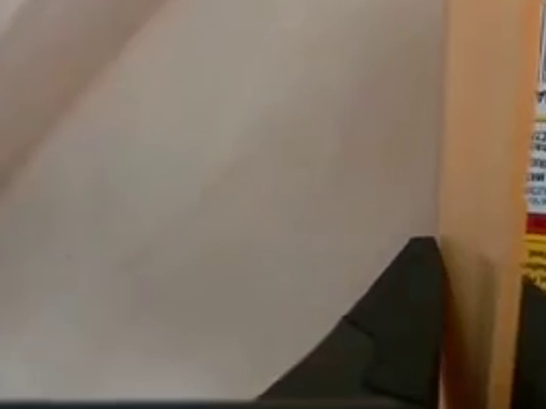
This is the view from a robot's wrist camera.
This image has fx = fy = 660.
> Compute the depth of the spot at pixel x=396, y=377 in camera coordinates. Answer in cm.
6.3 cm
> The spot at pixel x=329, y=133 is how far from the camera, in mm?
142 mm
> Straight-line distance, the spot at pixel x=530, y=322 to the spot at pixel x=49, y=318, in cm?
11.3 cm
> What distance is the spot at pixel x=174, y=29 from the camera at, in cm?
14.1 cm
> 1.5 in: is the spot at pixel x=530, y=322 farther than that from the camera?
Yes
